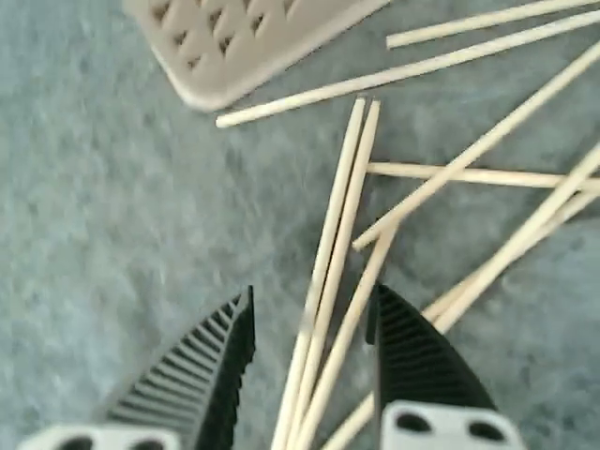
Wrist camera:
Prompt: i need the depth for point (88, 53)
a. 0.43 meters
b. 0.21 meters
Response: b. 0.21 meters

Prompt: What's the range from the camera to point (339, 161)?
a. 0.18 meters
b. 0.29 meters
Response: a. 0.18 meters

Prompt: What's the depth to point (340, 108)?
a. 0.09 meters
b. 0.18 meters
Response: b. 0.18 meters

Prompt: For the log: distance between point (307, 246) and point (339, 161)? Round it.
Response: 0.04 meters

Prompt: What's the distance to point (307, 246) from the camera position?
a. 0.36 meters
b. 0.18 meters
Response: b. 0.18 meters

Prompt: How far does the camera sit from point (392, 89)?
a. 0.08 meters
b. 0.39 meters
c. 0.18 meters
Response: c. 0.18 meters

Prompt: camera to point (520, 163) distance pls
a. 0.32 meters
b. 0.09 meters
c. 0.05 meters
d. 0.17 meters
Response: d. 0.17 meters

Prompt: Has point (436, 287) got more than 0.099 meters of space between it and the camera?
a. No
b. Yes
Response: b. Yes

